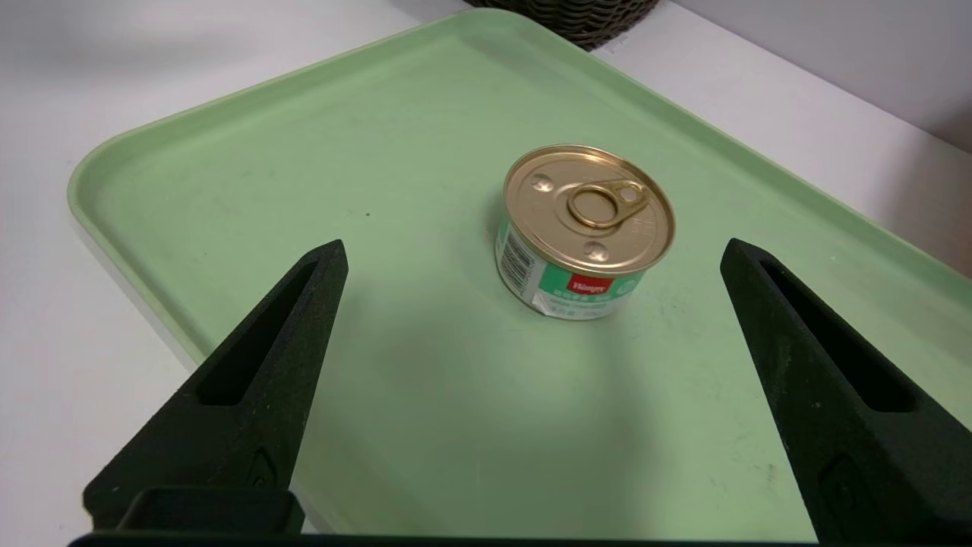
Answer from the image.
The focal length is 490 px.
### Estimate the distance that separates the green tray at [511, 422] and the small squat round tin can at [588, 225].
7.5 cm.

### Edge to edge, how wide is the small squat round tin can?
6.1 cm.

### Estimate depth: the small squat round tin can.
18.0 cm.

### Estimate how far from the lens the green tray is.
16.7 cm.

